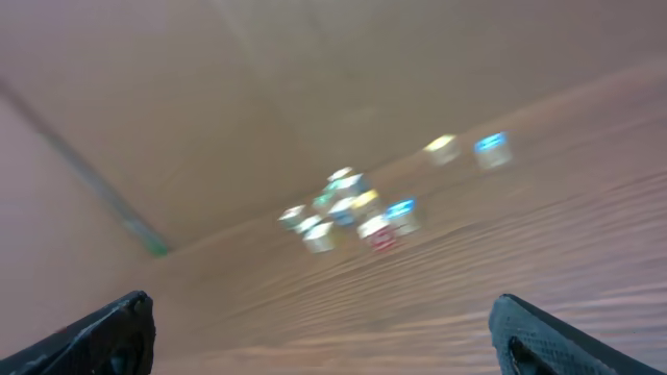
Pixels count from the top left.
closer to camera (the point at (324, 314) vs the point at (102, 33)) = The point at (324, 314)
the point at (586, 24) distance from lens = 451 mm
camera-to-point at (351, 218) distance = 522 mm
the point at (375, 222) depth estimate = 431 mm
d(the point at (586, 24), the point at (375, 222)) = 391 mm
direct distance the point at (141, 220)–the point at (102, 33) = 546 mm
